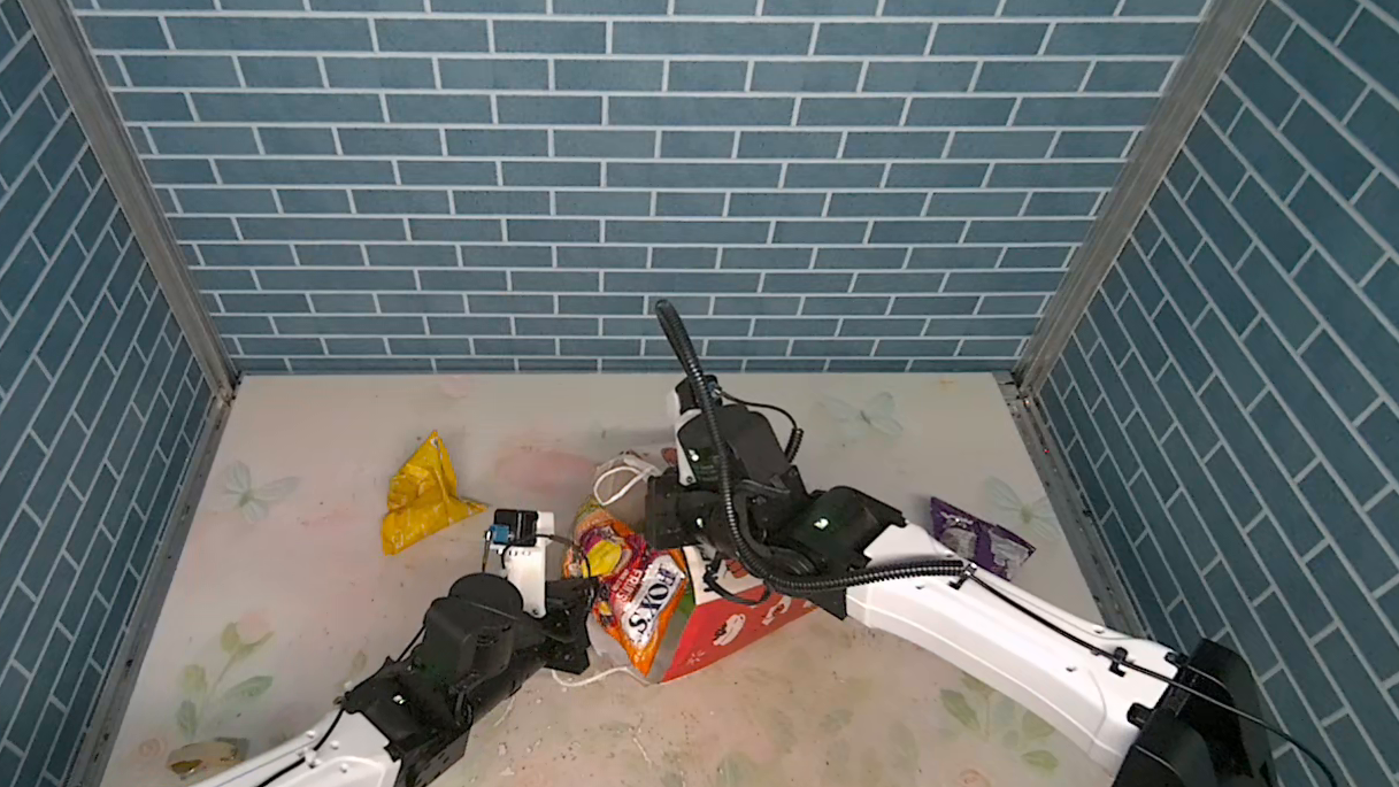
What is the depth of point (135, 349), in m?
1.065
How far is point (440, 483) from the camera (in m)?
1.040
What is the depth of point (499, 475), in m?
1.134
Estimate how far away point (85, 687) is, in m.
0.941
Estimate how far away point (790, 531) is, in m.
0.594
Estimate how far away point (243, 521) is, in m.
1.089
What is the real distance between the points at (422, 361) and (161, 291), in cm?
35.9
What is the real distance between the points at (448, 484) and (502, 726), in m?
0.311
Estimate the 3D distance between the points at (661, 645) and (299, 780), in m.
0.396
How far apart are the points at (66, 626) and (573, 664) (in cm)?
57.7
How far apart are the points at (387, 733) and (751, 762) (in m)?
0.443
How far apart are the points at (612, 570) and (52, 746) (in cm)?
62.2
